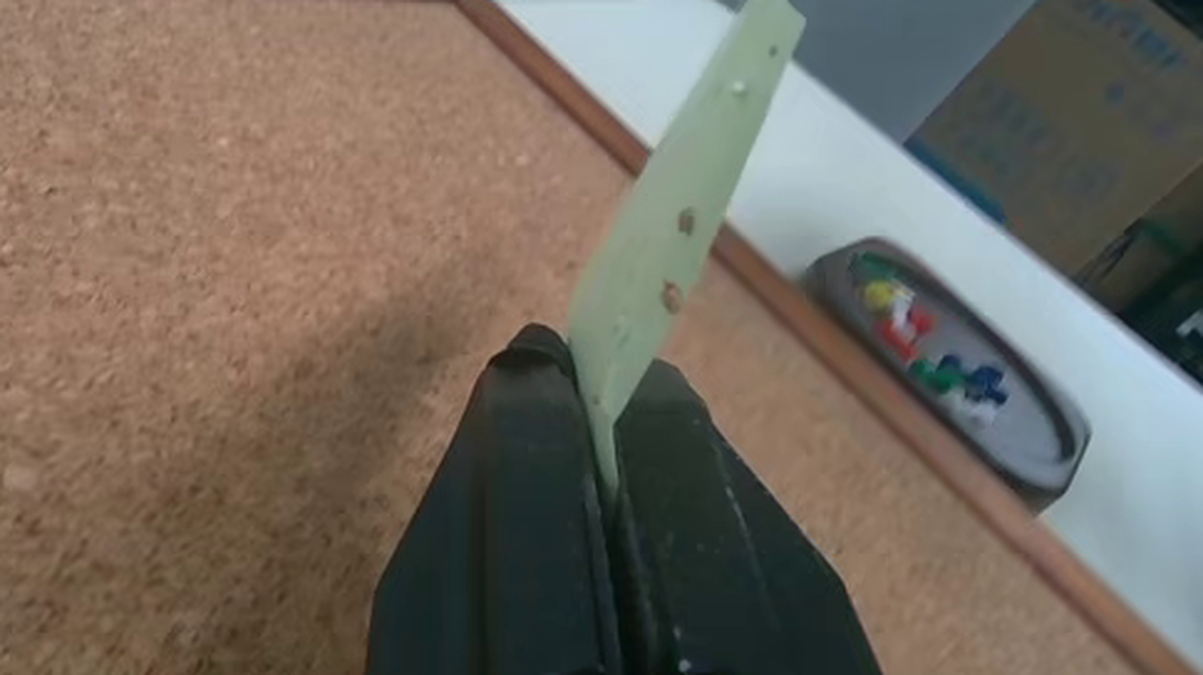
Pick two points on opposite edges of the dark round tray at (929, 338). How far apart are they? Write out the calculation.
Actual span ≈ 8.9 cm
Endpoints: (836, 251), (1073, 473)
Span in pixels = √((1073 - 836)² + (473 - 251)²) = 325 px
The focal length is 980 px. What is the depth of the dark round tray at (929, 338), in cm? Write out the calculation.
Distance from the camera = focal length × actual span / span in pixels = 980 × 8.9 / 325 = 26.8 cm
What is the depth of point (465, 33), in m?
0.270
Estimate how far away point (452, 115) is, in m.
0.229
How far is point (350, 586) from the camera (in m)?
0.119
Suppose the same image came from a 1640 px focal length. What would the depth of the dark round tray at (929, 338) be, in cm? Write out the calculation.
Distance from the camera = focal length × actual span / span in pixels = 1640 × 8.9 / 325 = 44.9 cm
